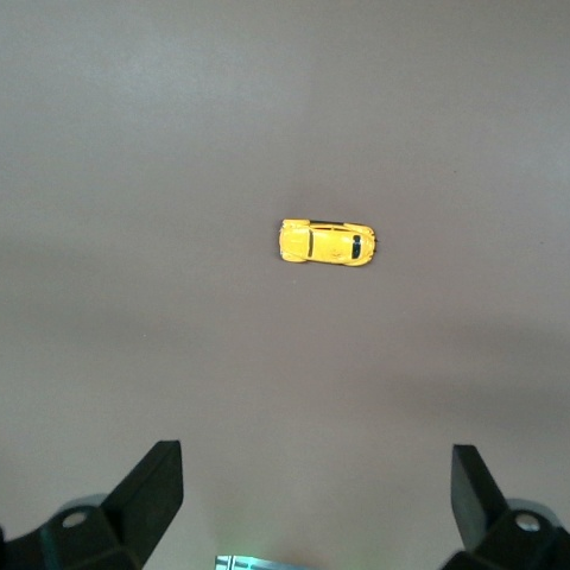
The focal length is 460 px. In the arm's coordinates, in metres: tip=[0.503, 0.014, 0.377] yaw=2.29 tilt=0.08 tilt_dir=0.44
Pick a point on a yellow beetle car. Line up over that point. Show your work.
Yellow beetle car: at (306, 240)
Where the gripper would land: (345, 275)
Offset right in the picture ≈ -0.041 m
Offset up in the picture ≈ 0.044 m
Picture right, in the arm's axes = (cos(yaw), sin(yaw)) = (cos(2.29), sin(2.29)) = (-0.659, 0.752)
Picture up, in the arm's axes = (-sin(yaw), cos(yaw)) = (-0.752, -0.659)
Move = offset right × picture right + offset up × picture up = -0.041 × (-0.659, 0.752) + 0.044 × (-0.752, -0.659) = (-0.006, -0.060) m
Goal = tip + move = (0.503, 0.014) + (-0.006, -0.060) = (0.497, -0.046) m
Length of the move = √((-0.006)² + (-0.060)²) = 0.060 m
Already lined up (within 0.02 m)? 0.060 ≥ 0.02, so no
